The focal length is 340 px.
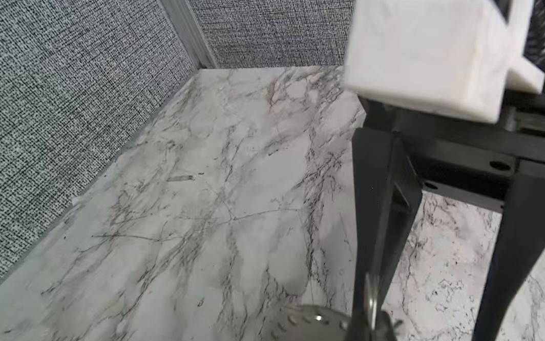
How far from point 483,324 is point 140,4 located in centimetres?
78.4

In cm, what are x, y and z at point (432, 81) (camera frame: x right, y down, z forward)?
(3.1, -1.6, 6.1)

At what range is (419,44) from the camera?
0.201 feet

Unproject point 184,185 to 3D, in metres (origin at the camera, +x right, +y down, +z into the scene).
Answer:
(-0.119, 0.019, 0.561)

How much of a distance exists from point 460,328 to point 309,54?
599 mm

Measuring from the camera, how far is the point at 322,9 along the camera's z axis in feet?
2.186

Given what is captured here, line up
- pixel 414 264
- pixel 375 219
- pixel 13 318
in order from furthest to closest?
pixel 13 318 > pixel 414 264 > pixel 375 219

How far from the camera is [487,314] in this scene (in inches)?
4.29

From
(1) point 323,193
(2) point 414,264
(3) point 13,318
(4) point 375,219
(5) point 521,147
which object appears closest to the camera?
(5) point 521,147

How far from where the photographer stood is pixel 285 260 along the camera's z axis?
1.353 ft

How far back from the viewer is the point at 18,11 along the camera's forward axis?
581 millimetres

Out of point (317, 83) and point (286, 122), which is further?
point (317, 83)

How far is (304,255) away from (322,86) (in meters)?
0.320

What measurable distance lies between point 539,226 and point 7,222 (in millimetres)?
653

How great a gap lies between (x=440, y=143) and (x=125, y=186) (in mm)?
552

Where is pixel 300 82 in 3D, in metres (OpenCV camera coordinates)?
(0.057, -0.157, 0.654)

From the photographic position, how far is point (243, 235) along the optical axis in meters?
0.458

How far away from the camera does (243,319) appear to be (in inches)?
15.26

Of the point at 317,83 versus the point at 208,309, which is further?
the point at 317,83

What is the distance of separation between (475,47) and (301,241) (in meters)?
0.380

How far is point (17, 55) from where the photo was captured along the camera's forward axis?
1.920 feet

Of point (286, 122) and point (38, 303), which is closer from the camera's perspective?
point (38, 303)

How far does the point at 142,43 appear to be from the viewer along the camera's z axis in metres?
0.742
